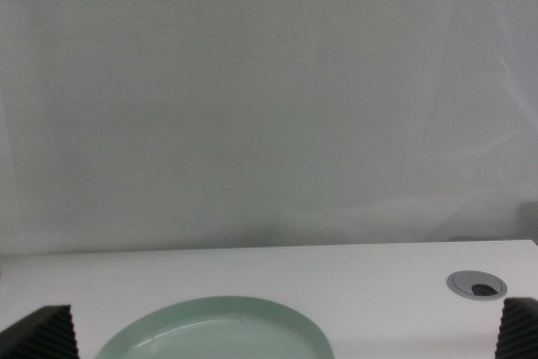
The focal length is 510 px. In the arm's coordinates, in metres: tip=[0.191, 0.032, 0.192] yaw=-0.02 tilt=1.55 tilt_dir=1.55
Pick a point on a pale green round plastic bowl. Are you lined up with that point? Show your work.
Pale green round plastic bowl: pixel (221, 350)
Going straight down, the gripper lands: below the picture
Gap right in the picture ≈ -0.044 m
Gap up in the picture ≈ 0.252 m
Picture right, in the arm's axes = (cos(yaw), sin(yaw)) = (cos(-0.02), sin(-0.02)) = (1.000, -0.020)
Picture up, in the arm's axes = (-sin(yaw), cos(yaw)) = (0.020, 1.000)
Move = gap right × picture right + gap up × picture up = -0.044 × (1.000, -0.020) + 0.252 × (0.020, 1.000) = (-0.039, 0.253) m
Target = tip + move = (0.191, 0.032) + (-0.039, 0.253) = (0.152, 0.285) m
Length of the move = √((-0.039)² + 0.253²) = 0.256 m
Lined up (within 0.02 m)? 0.256 ≥ 0.02, so no
